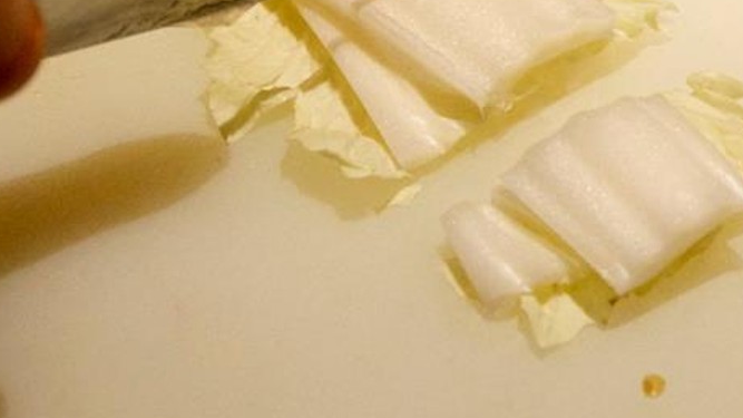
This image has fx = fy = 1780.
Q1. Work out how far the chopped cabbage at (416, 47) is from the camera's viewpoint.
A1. 15.8 in

